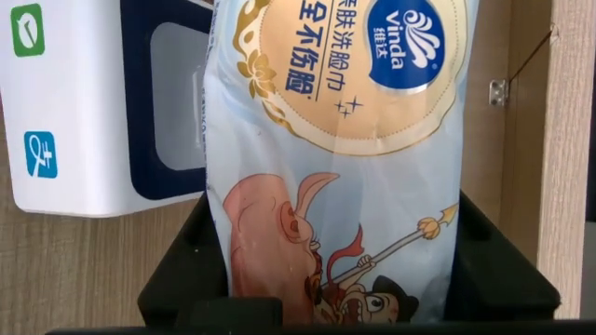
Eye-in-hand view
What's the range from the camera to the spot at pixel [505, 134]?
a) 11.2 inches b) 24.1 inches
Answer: a
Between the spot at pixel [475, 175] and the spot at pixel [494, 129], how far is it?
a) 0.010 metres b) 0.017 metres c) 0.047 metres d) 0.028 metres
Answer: c
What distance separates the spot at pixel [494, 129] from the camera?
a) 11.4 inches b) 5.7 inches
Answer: a
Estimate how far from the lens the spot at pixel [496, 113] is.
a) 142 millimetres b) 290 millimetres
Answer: b
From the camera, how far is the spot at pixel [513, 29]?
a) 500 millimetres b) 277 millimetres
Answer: b
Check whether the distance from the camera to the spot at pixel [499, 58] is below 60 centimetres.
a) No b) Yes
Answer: b
